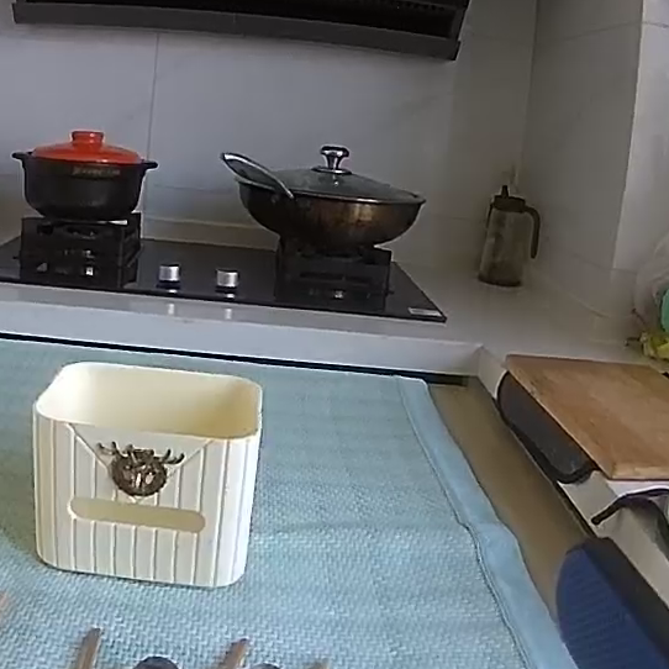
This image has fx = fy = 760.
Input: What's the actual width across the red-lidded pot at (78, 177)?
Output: It measures about 0.2 m.
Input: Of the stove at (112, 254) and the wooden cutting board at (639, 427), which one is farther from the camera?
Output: I'd go with the stove.
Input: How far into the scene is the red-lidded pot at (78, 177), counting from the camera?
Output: Approximately 1.2 m.
